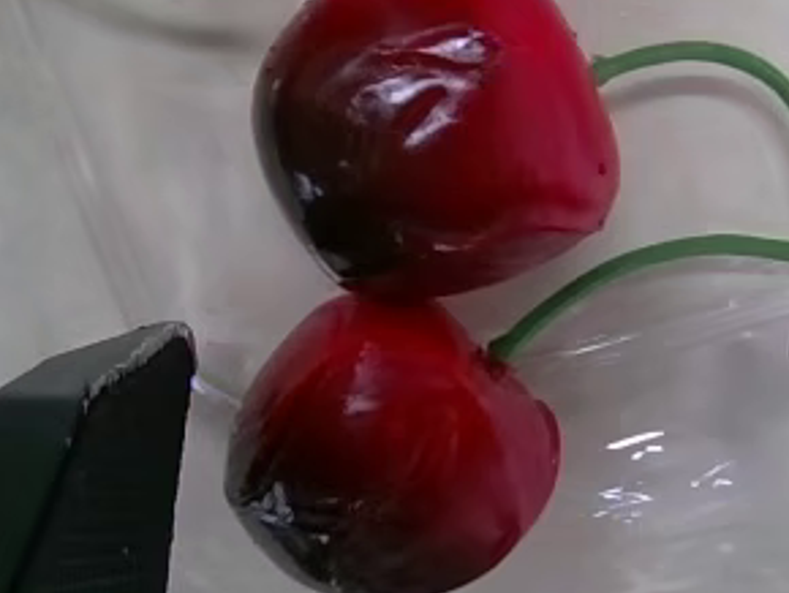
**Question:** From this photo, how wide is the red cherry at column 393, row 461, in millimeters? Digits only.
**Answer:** 27

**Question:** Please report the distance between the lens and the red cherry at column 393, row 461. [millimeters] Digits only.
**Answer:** 86

